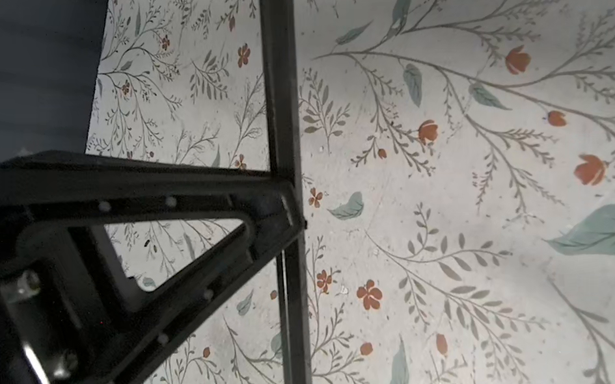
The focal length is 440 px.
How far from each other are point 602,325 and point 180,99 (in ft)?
1.169

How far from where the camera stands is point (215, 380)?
364 millimetres

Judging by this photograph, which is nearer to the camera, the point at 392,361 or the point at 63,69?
the point at 392,361

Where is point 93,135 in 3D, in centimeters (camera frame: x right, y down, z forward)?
(-26.4, -6.6, 55.3)

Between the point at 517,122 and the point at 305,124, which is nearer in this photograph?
the point at 517,122

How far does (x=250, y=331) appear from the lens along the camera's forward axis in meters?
0.332

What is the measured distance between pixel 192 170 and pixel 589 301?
16.4 cm

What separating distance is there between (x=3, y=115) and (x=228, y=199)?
0.559 metres

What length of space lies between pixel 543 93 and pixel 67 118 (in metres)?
0.586

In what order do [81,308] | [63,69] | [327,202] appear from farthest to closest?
[63,69] > [327,202] > [81,308]

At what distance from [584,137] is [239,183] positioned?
0.483ft

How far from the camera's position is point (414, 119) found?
0.234 metres

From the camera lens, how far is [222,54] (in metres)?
0.361

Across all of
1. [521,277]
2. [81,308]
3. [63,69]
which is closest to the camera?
[81,308]

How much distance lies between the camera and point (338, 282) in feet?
0.892

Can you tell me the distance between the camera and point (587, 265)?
17.7 centimetres

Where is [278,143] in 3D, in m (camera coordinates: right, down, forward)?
(-0.008, -0.013, 0.123)

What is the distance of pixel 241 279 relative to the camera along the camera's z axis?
12.2cm

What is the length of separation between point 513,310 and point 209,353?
25.6cm

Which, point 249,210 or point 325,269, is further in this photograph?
point 325,269

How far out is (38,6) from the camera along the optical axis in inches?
20.86

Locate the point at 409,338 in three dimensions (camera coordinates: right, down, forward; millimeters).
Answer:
(55, 74, 236)

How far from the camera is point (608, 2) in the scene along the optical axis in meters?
0.170
